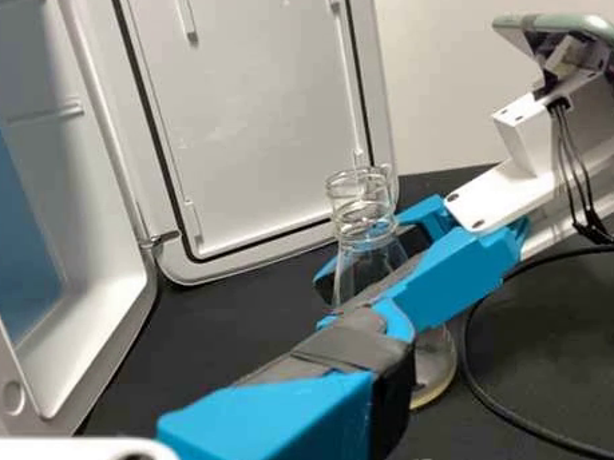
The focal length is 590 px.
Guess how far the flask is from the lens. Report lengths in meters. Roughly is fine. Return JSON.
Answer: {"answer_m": 0.32}
